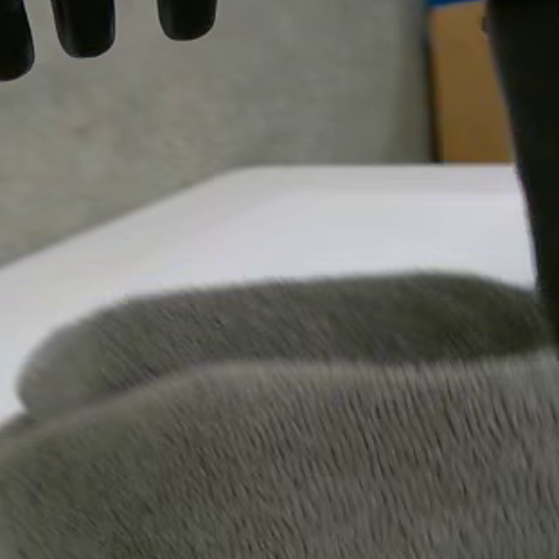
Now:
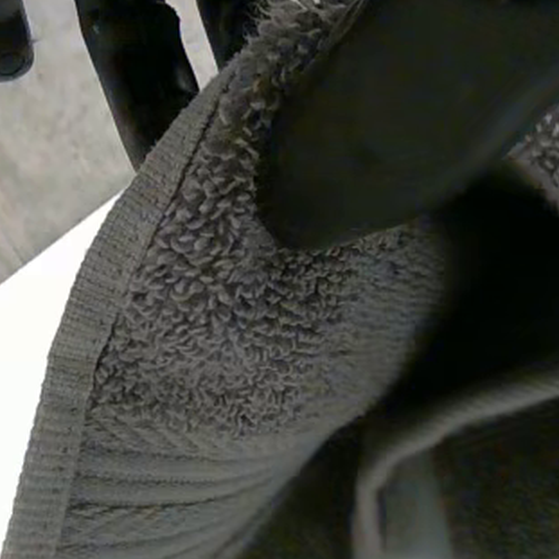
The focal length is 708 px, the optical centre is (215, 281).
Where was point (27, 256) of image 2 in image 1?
out of view
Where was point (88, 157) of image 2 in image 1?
out of view
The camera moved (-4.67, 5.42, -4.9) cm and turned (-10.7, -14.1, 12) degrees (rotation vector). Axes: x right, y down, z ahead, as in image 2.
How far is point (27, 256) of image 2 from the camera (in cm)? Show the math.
Match in image 1: out of view, so can't triangulate
Depth ≈ 68.6 cm
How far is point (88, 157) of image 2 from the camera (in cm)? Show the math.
Match in image 1: out of view, so can't triangulate
Depth ≈ 71.4 cm
